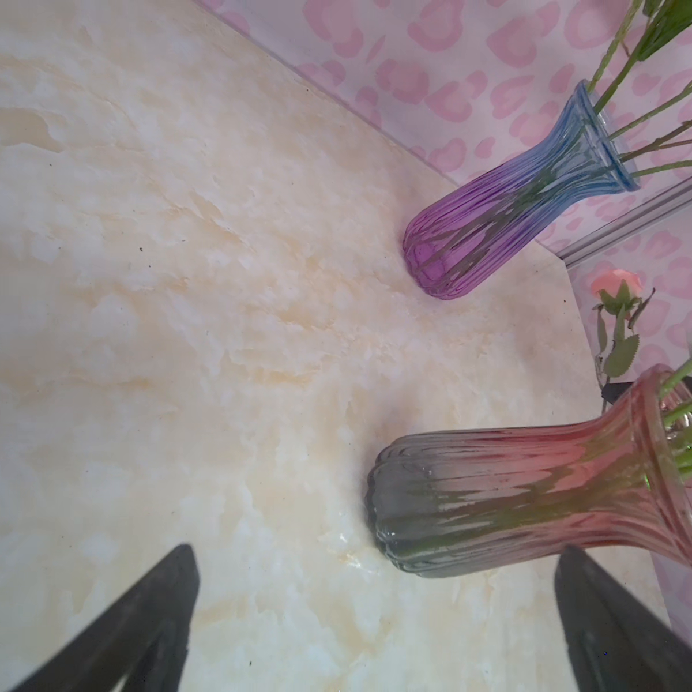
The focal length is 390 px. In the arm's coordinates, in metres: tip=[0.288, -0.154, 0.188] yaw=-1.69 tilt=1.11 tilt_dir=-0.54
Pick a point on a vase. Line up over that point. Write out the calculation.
Vase: at (477, 500)
Where the gripper would land: (161, 571)
Offset right in the picture ≈ 0.152 m
Offset up in the picture ≈ 0.034 m
Picture right, in the arm's axes = (cos(yaw), sin(yaw)) = (cos(-1.69), sin(-1.69)) = (-0.119, -0.993)
Picture up, in the arm's axes = (-sin(yaw), cos(yaw)) = (0.993, -0.119)
Move = offset right × picture right + offset up × picture up = 0.152 × (-0.119, -0.993) + 0.034 × (0.993, -0.119) = (0.016, -0.155) m
Target = tip + move = (0.288, -0.154) + (0.016, -0.155) = (0.304, -0.309) m
Distance to move = √(0.016² + (-0.155)²) = 0.156 m
Lined up to begin with (within 0.02 m)? 0.156 ≥ 0.02, so no
